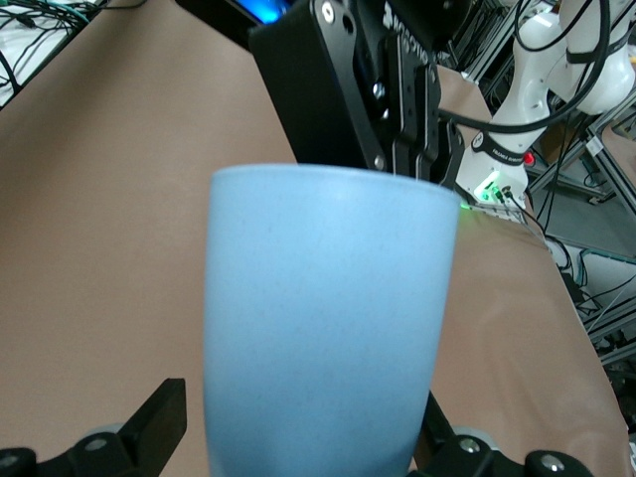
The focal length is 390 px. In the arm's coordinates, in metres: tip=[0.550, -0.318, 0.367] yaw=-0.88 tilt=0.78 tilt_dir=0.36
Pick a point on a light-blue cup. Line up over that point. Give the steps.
Light-blue cup: at (330, 258)
Going straight down, the gripper lands at: (296, 388)
Gap right in the image ~ -0.015 m, ignoring height (the point only appears right of the landing spot because of the viewpoint)
Gap up in the image ~ 0.004 m
Image right, in the arm's axes = (cos(yaw), sin(yaw)) = (cos(-0.88), sin(-0.88)) = (0.637, -0.771)
Image up, in the arm's axes = (-sin(yaw), cos(yaw)) = (0.771, 0.637)
Move = gap right * image right + gap up * image up = -0.015 * (0.637, -0.771) + 0.004 * (0.771, 0.637) = (-0.006, 0.014) m
Goal = tip + move = (0.550, -0.318) + (-0.006, 0.014) = (0.544, -0.304) m
Length of the move = sqrt((-0.006)**2 + 0.014**2) = 0.015 m
Lined up already (within 0.02 m)? 0.015 < 0.02, so yes
